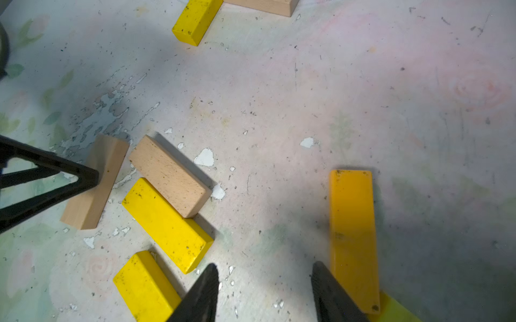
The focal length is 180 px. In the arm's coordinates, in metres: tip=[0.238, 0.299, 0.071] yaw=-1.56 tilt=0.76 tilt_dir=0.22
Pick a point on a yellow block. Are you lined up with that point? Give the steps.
Yellow block: pixel (181, 238)
Going straight down, the gripper lands at: (274, 251)
Error right in the picture ≈ -0.077 m
Error up in the picture ≈ 0.009 m
Picture right, in the arm's axes = (cos(yaw), sin(yaw)) = (cos(-1.56), sin(-1.56)) = (0.011, -1.000)
Picture up, in the arm's axes = (-sin(yaw), cos(yaw)) = (1.000, 0.011)
Move = error right * picture right + error up * picture up = -0.077 * (0.011, -1.000) + 0.009 * (1.000, 0.011) = (0.008, 0.077) m
Target = tip + move = (0.238, 0.299) + (0.008, 0.077) = (0.246, 0.376) m
Length of the move = sqrt(0.008^2 + 0.077^2) = 0.077 m
Lined up (within 0.02 m)? 0.077 >= 0.02, so no
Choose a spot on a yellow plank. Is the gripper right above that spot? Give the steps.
Yellow plank: pixel (353, 259)
Going straight down, the gripper lands at: (274, 251)
Error right in the picture ≈ 0.057 m
Error up in the picture ≈ -0.002 m
Picture right, in the arm's axes = (cos(yaw), sin(yaw)) = (cos(-1.56), sin(-1.56)) = (0.011, -1.000)
Picture up, in the arm's axes = (-sin(yaw), cos(yaw)) = (1.000, 0.011)
Move = error right * picture right + error up * picture up = 0.057 * (0.011, -1.000) + (-0.002) * (1.000, 0.011) = (-0.001, -0.057) m
Target = tip + move = (0.238, 0.299) + (-0.001, -0.057) = (0.237, 0.242) m
Length of the move = sqrt((-0.001)^2 + (-0.057)^2) = 0.057 m
Lined up (within 0.02 m)? 0.057 >= 0.02, so no
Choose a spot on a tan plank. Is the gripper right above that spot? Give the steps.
Tan plank: pixel (85, 207)
Going straight down, the gripper lands at: (274, 251)
Error right in the picture ≈ -0.189 m
Error up in the picture ≈ 0.034 m
Picture right, in the arm's axes = (cos(yaw), sin(yaw)) = (cos(-1.56), sin(-1.56)) = (0.011, -1.000)
Picture up, in the arm's axes = (-sin(yaw), cos(yaw)) = (1.000, 0.011)
Move = error right * picture right + error up * picture up = -0.189 * (0.011, -1.000) + 0.034 * (1.000, 0.011) = (0.032, 0.189) m
Target = tip + move = (0.238, 0.299) + (0.032, 0.189) = (0.270, 0.488) m
Length of the move = sqrt(0.032^2 + 0.189^2) = 0.192 m
Lined up (within 0.02 m)? 0.192 >= 0.02, so no
